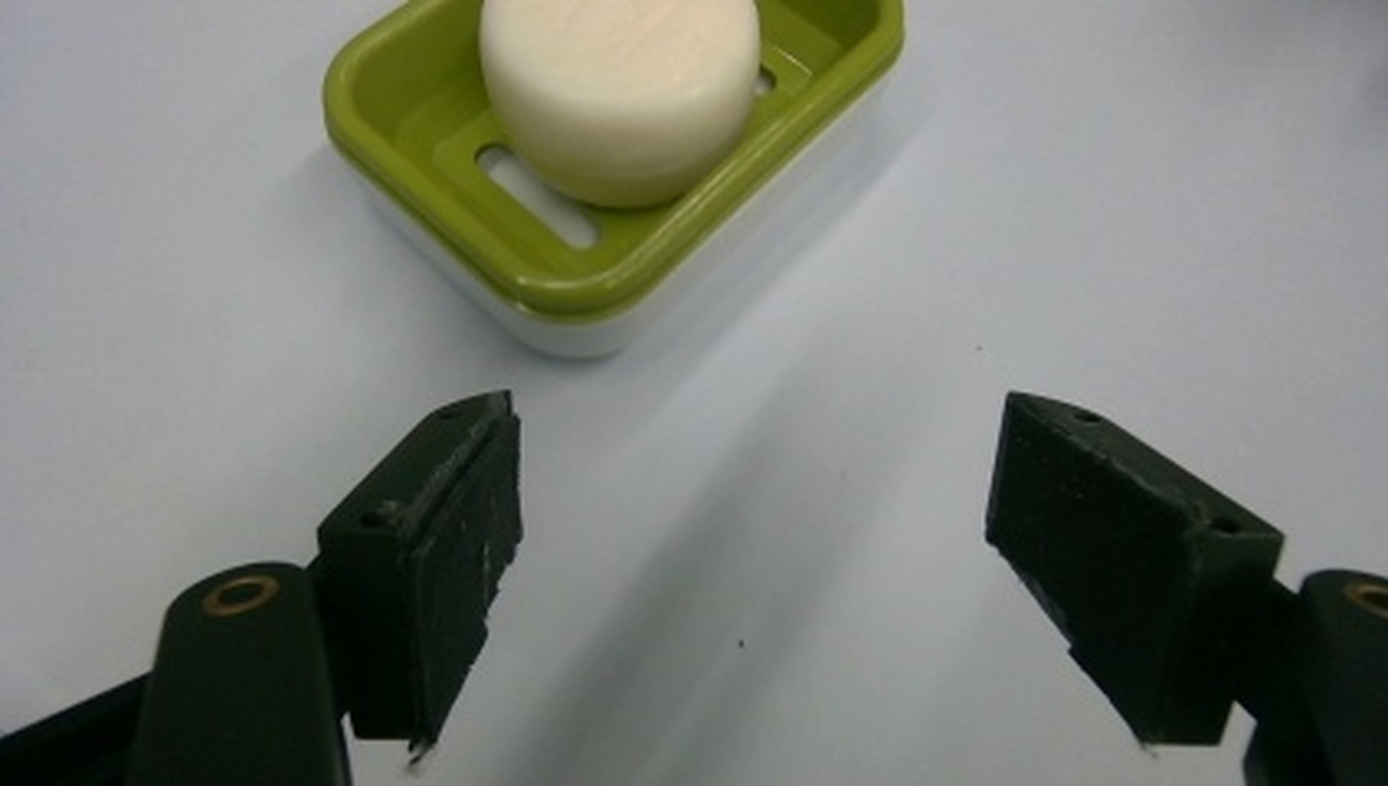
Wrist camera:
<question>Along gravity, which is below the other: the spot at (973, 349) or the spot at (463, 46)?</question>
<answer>spot at (973, 349)</answer>
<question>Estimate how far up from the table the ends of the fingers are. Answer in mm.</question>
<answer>61</answer>
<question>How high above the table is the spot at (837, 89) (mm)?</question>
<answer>36</answer>
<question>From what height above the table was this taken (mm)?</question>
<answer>169</answer>
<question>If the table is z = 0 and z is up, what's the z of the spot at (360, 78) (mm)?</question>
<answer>35</answer>
